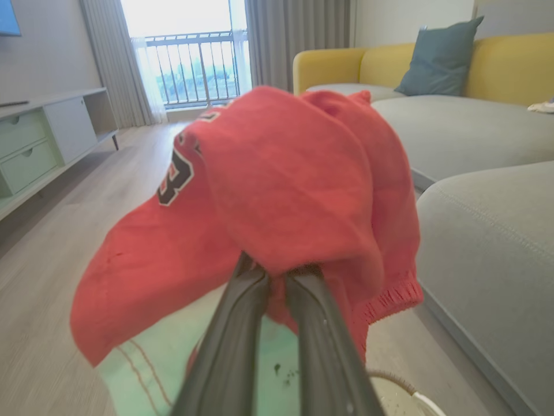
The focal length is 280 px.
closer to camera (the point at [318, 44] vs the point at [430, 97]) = the point at [430, 97]
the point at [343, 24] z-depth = 11.4 ft
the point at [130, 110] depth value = 10.7 ft
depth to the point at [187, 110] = 11.4 ft
